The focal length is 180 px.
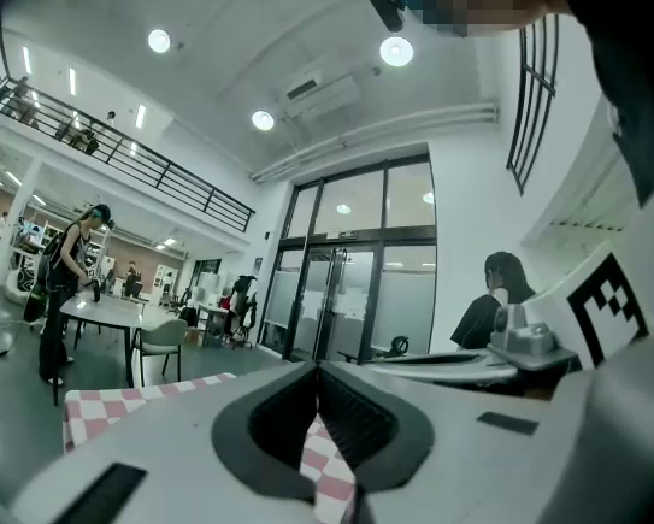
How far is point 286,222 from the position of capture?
15.686 ft

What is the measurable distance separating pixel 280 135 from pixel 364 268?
401.4 centimetres

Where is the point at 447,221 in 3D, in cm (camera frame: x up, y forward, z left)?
(63.6, 249.3, -183.2)

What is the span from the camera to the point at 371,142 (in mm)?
3685

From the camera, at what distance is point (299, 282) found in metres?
3.89

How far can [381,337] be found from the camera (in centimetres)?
278.6

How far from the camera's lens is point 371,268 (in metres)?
3.24

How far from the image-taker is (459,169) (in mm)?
2565

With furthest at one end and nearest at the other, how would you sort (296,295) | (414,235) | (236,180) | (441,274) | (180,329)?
1. (236,180)
2. (296,295)
3. (414,235)
4. (441,274)
5. (180,329)

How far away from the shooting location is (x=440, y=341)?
208.7 cm

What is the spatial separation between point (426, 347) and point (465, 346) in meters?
1.64

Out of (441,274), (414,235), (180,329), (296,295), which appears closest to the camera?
(180,329)

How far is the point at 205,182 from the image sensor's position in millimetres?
3881

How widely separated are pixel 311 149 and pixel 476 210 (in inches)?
145.22

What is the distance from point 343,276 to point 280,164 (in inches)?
136.84

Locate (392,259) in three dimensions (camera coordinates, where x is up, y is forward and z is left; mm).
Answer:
(48, 3117, -1142)

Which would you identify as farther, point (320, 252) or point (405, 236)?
point (320, 252)

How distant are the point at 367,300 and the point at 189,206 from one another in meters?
4.25

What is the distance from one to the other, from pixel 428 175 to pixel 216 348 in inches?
212.40

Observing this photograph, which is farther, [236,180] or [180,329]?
[236,180]

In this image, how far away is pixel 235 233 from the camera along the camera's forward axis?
175.81 inches

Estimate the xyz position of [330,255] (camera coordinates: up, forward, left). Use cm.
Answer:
(12.6, 375.0, -7.5)

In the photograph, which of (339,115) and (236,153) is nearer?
(339,115)
